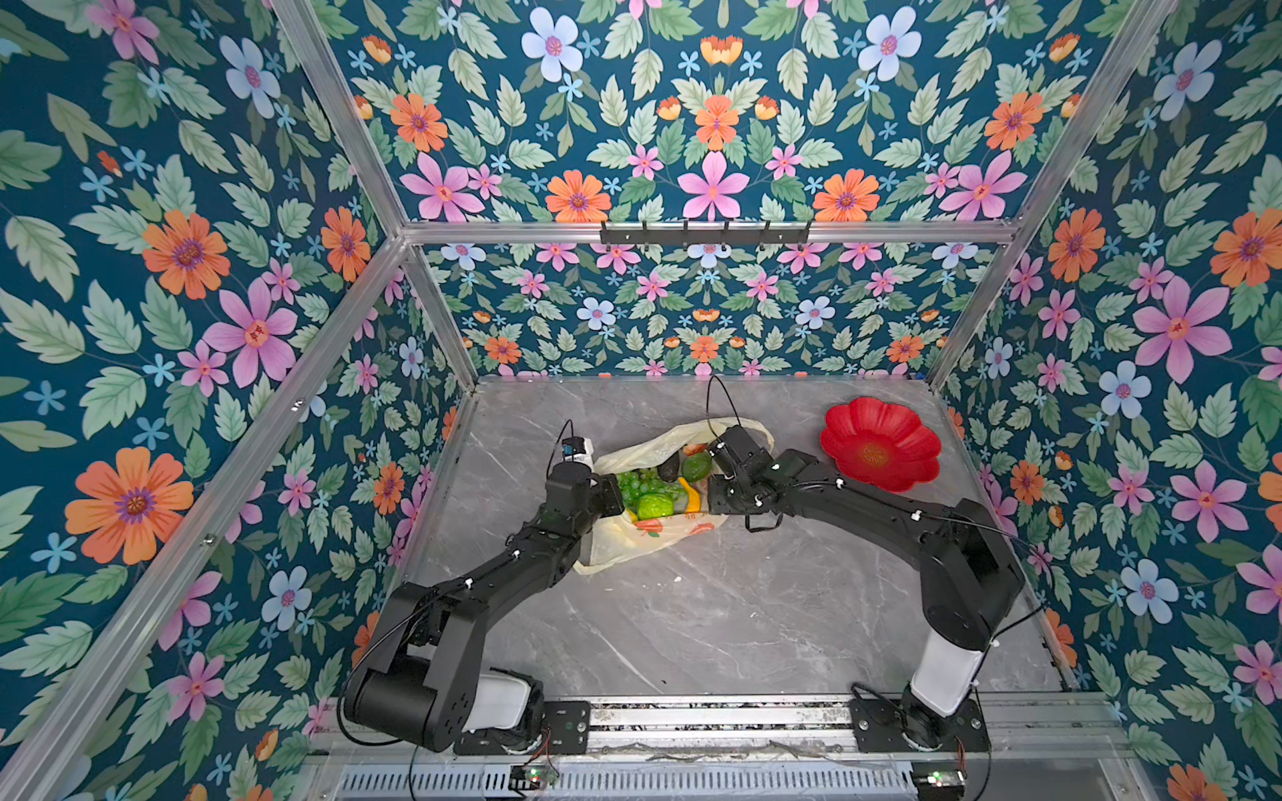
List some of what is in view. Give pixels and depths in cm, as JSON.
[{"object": "black hook rail", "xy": [686, 236], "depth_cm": 94.4}, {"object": "aluminium front rail", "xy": [658, 722], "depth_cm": 77.1}]
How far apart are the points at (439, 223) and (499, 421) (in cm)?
43.9
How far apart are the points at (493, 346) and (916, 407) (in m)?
1.034
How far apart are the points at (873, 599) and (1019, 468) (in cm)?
41.6
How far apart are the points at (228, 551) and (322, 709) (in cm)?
32.3
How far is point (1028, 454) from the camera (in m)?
0.961
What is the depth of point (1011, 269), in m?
0.996
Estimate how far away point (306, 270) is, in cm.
74.2
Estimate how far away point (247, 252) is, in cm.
64.1
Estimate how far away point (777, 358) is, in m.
1.220
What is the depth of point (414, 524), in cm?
103.3
